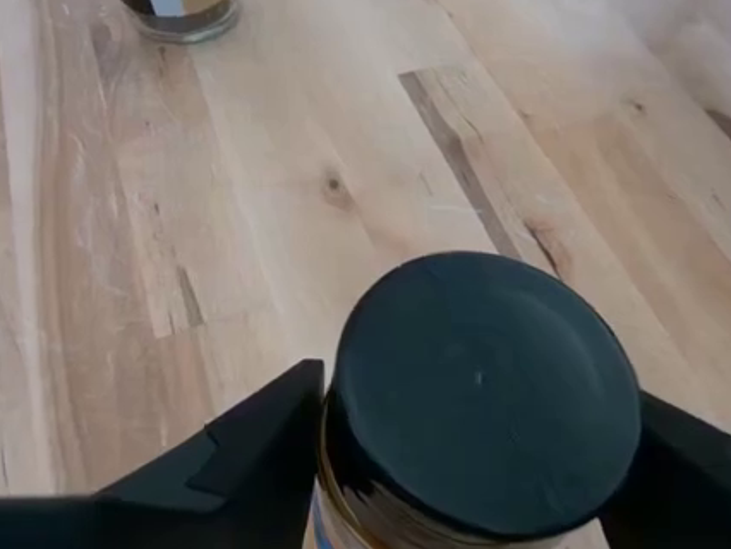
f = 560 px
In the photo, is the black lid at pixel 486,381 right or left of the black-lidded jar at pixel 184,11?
right

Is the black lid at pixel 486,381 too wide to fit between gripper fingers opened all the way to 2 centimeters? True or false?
true

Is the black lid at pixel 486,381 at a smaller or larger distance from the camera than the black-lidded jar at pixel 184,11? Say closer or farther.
closer

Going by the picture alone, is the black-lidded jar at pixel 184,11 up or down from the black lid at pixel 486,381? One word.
up

